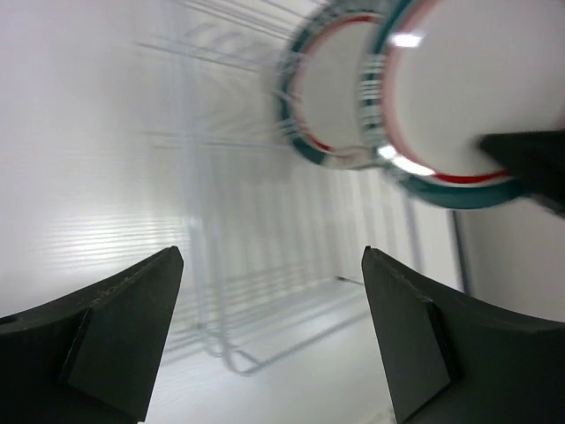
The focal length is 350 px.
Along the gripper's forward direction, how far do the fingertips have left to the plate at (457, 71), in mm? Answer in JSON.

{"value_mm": 175}

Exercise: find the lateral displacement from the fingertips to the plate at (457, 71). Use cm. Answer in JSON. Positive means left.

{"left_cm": -14}

